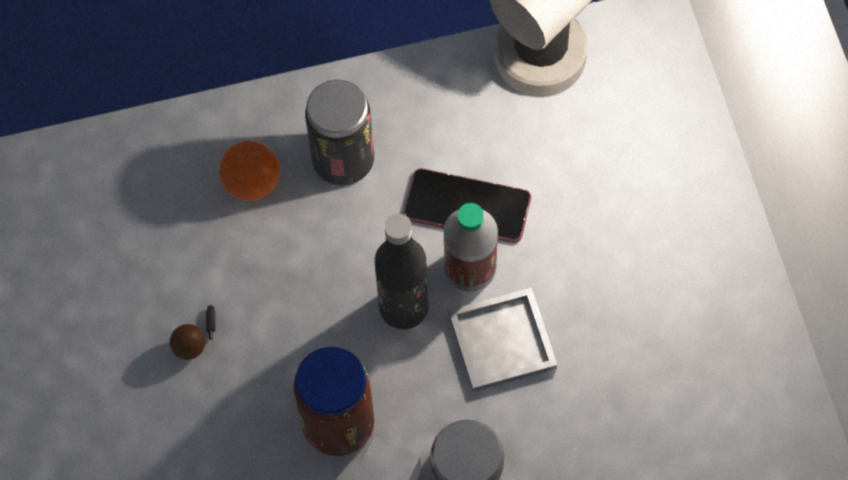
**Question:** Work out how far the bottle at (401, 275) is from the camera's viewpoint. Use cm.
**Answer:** 226

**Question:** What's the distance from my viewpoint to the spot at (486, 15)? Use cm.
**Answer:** 330

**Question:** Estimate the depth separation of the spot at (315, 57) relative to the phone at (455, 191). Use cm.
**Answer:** 81

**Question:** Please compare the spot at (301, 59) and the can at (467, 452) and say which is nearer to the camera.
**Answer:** can at (467, 452)

